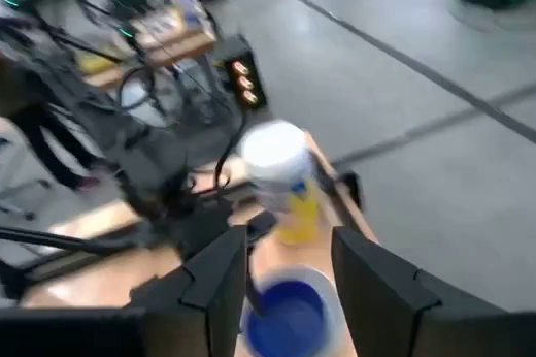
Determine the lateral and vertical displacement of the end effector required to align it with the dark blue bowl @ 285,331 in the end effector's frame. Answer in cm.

Right 2.4 centimetres, down 31.8 centimetres.

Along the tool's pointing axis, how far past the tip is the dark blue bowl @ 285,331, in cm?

Approx. 29.1 centimetres.

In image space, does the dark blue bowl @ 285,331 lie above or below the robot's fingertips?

Below.

